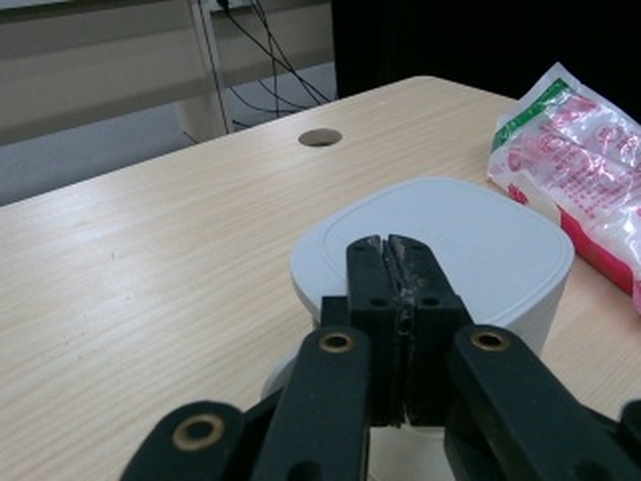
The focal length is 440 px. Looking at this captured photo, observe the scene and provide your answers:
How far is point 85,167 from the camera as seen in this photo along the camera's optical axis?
1766mm

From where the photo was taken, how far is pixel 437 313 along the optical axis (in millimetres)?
79

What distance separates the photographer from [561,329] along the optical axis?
0.816 ft

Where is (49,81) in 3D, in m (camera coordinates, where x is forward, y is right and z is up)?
(1.373, -0.821, 0.484)

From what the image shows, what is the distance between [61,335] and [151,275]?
0.066m

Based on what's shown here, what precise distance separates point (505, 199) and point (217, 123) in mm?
1694

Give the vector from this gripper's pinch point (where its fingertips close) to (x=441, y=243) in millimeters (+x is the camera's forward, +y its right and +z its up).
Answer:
(21, 20, 7)

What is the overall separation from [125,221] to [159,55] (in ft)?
4.316

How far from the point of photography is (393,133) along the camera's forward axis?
48.7 centimetres

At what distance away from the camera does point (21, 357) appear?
0.271 metres

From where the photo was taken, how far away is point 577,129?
34.1 centimetres

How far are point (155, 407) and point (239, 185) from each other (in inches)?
9.07

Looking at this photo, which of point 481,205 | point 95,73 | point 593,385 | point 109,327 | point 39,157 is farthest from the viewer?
point 39,157

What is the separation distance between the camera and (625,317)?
252mm

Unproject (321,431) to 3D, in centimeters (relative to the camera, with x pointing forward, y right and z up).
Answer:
(5.3, 0.0, -2.3)

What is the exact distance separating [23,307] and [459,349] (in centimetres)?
32.7

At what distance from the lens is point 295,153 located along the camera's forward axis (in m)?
0.463

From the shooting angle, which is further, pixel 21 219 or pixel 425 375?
pixel 21 219

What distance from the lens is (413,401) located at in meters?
0.082

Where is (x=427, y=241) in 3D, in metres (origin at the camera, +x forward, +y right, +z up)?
(0.135, 0.034, 0.000)

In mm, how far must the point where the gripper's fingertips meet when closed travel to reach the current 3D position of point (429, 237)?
32

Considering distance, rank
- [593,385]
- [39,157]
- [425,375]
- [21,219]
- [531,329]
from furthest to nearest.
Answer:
[39,157]
[21,219]
[593,385]
[531,329]
[425,375]

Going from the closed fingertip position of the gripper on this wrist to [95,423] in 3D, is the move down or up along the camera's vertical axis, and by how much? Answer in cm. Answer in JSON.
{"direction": "down", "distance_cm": 8.7}

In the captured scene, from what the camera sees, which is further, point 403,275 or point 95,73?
point 95,73

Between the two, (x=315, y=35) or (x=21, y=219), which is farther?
(x=315, y=35)

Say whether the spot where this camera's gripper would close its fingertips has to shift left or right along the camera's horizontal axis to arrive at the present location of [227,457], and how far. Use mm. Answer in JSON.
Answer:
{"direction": "left", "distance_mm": 29}

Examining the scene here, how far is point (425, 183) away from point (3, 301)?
0.304 metres
